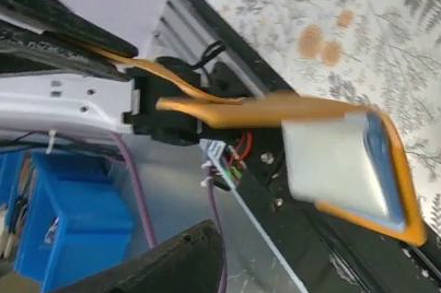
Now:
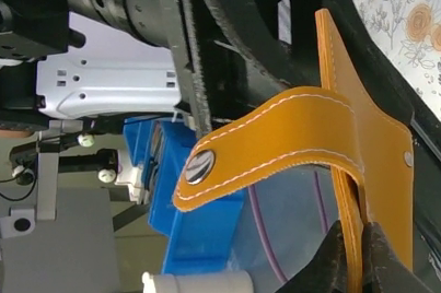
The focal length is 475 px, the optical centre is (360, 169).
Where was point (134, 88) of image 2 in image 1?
[12, 99]
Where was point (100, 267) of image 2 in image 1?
out of view
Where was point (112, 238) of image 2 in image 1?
out of view
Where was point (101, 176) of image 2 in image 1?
out of view
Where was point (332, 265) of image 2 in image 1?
on the gripper
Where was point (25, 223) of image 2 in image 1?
out of view
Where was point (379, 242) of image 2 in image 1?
on the gripper
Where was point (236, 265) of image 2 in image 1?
out of view
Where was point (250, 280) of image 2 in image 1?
out of view
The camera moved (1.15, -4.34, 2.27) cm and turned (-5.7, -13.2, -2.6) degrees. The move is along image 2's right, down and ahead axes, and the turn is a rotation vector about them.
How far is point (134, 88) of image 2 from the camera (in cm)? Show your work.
Same point in image 1: (12, 99)
Lens distortion: too large to triangulate
Depth ≈ 46.6 cm
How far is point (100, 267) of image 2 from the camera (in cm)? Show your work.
Same point in image 1: out of view, so can't triangulate
Depth ≈ 233.9 cm
